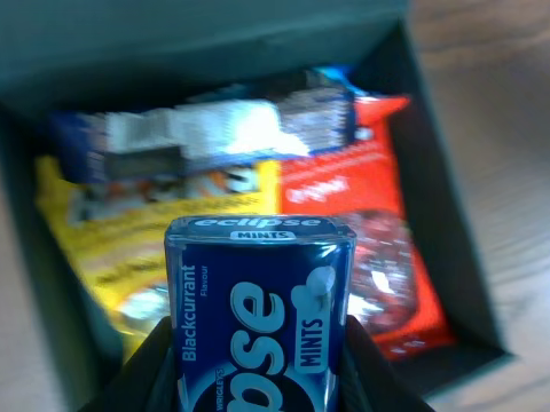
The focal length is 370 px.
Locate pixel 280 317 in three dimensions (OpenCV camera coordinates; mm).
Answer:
(1, 22, 72)

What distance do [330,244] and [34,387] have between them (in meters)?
0.207

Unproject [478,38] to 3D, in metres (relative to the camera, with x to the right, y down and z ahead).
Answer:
(0.163, -0.135, 0.307)

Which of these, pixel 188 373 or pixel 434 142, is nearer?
pixel 188 373

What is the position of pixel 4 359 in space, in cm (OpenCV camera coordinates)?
(-14.6, 8.3, 19.0)

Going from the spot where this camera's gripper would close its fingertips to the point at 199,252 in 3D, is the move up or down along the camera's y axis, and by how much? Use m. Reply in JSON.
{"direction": "up", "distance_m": 0.025}

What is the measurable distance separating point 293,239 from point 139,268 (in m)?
0.102

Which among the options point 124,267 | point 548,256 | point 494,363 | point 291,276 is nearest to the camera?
point 291,276

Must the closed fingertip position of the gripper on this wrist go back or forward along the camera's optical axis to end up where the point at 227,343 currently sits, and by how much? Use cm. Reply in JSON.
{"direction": "back", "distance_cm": 2.2}

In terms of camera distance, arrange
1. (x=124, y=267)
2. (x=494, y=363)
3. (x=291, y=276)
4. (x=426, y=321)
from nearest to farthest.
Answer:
(x=291, y=276), (x=124, y=267), (x=494, y=363), (x=426, y=321)

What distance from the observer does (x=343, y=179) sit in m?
0.192

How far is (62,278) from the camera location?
0.546 ft

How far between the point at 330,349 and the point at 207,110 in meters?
0.120

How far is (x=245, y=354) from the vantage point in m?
0.073

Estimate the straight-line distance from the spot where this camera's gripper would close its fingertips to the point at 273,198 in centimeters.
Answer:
9.1

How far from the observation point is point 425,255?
0.712 feet

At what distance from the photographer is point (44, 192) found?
16.5 centimetres

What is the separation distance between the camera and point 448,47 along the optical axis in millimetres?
297

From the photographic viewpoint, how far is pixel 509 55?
0.314 meters

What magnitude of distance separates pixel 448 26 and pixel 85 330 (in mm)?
330

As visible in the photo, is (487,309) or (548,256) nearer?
(487,309)

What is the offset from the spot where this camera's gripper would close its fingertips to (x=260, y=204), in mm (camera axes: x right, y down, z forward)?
(0, -35, 80)

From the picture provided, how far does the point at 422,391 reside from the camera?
0.177 m

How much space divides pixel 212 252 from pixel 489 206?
283 millimetres

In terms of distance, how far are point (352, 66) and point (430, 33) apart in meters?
0.115

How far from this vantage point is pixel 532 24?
0.325 metres

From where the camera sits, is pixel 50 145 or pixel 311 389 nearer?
pixel 311 389
